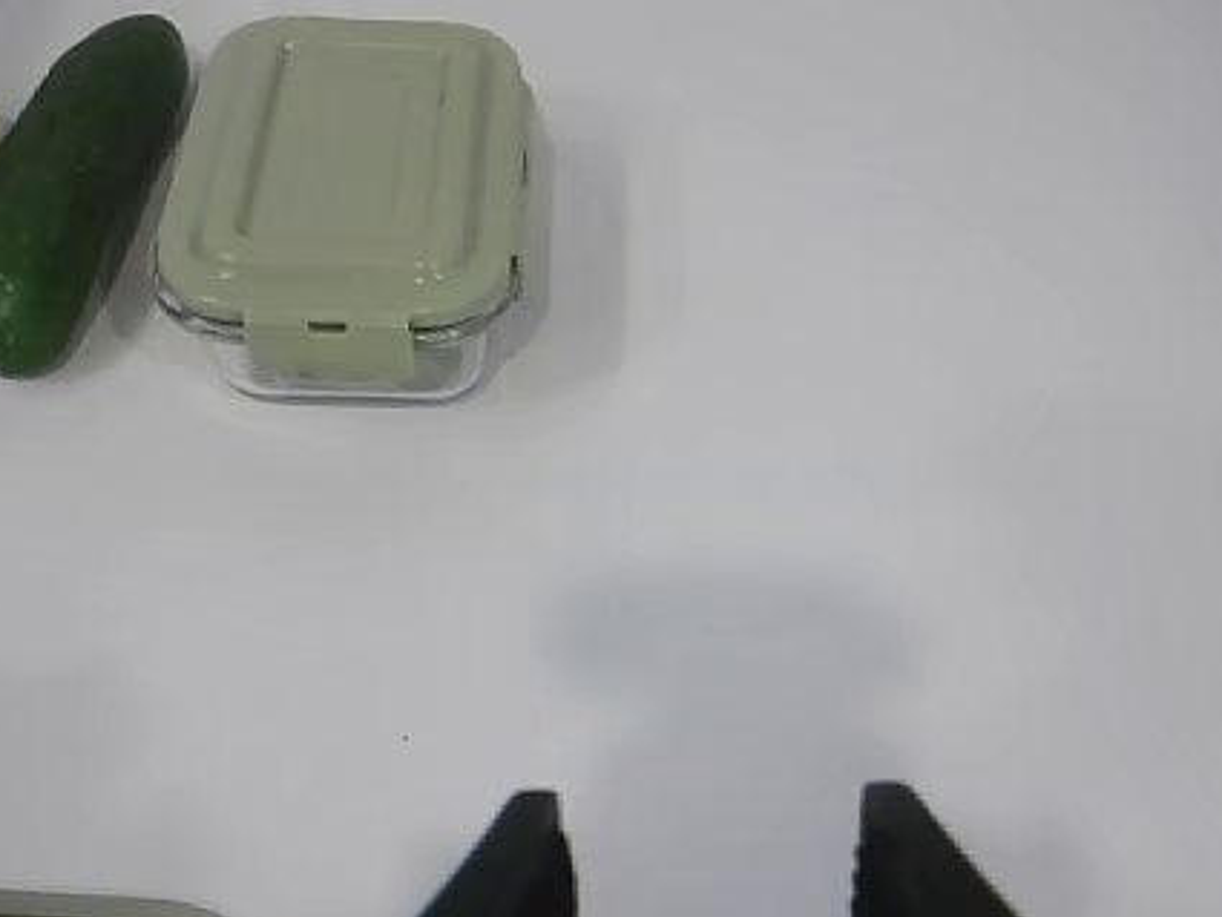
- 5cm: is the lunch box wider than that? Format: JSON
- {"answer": true}
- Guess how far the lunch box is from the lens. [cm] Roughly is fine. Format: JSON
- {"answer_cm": 42}
